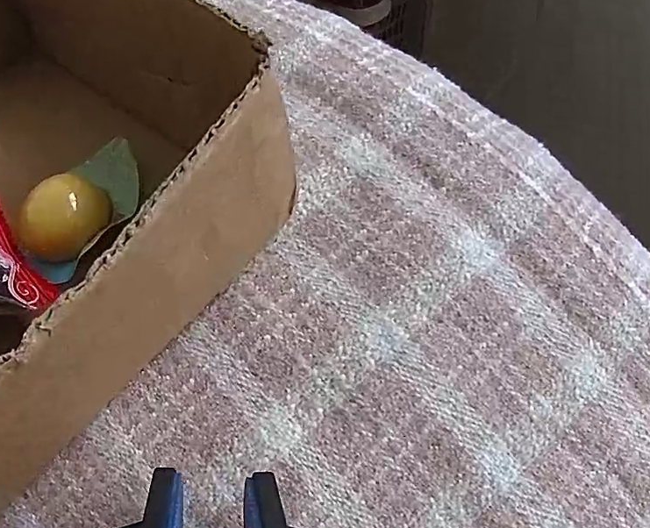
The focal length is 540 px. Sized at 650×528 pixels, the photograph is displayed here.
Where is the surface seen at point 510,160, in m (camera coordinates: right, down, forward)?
(0.063, -0.036, 0.172)

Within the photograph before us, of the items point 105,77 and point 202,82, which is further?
point 105,77

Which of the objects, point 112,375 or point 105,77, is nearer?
point 112,375

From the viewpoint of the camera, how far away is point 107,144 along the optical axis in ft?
0.582

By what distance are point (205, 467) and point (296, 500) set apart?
0.086 feet

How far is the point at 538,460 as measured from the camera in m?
0.132

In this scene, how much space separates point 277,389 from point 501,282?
7.2cm

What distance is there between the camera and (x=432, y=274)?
154mm

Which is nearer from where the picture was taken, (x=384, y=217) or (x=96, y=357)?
(x=96, y=357)

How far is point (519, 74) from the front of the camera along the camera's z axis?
590mm

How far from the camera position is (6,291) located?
0.427 ft

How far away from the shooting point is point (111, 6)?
14.6cm

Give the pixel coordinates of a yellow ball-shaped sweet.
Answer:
(64, 214)

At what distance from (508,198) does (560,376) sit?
2.21 inches

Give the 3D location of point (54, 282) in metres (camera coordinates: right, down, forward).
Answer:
(-0.080, 0.004, 0.147)

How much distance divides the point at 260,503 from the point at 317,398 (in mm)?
47

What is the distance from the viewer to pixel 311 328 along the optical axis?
14.9cm

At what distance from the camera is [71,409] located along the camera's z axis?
0.384 ft
